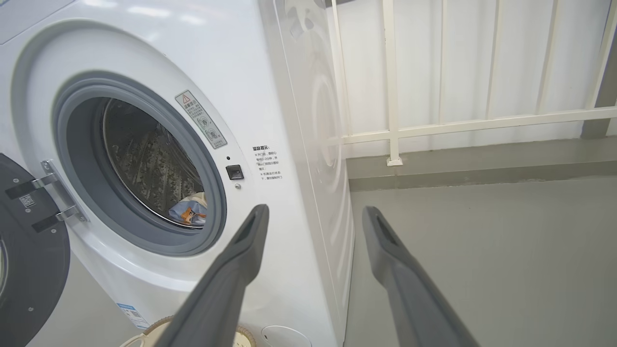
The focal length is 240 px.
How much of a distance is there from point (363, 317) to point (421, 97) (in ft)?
2.79

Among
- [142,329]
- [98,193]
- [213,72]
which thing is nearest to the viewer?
[213,72]

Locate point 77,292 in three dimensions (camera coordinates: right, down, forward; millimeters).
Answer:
(-848, 439, 816)

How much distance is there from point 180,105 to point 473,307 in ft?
2.30

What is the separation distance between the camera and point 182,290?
458 mm

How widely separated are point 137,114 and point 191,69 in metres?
0.40

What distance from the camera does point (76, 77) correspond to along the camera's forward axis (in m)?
0.31

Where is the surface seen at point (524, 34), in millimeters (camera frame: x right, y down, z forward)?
(774, -497, 803)

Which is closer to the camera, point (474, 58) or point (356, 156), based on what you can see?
point (474, 58)

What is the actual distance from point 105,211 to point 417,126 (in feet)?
3.52

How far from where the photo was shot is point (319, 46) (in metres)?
0.43

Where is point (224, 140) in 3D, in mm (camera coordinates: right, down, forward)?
(-110, -43, 309)

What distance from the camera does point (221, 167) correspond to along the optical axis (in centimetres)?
33.1

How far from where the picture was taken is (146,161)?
60.1 centimetres

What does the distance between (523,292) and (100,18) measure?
90.7 centimetres

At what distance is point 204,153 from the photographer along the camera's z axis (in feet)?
1.07

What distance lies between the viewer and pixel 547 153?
93.7 centimetres

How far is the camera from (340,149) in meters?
0.60

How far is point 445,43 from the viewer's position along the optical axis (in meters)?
0.86

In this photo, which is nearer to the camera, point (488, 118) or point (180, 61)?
point (180, 61)

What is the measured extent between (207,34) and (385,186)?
95.5 centimetres

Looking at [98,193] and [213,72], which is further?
[98,193]

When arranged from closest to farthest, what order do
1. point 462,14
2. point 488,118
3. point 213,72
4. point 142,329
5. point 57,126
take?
point 213,72 < point 57,126 < point 142,329 < point 462,14 < point 488,118
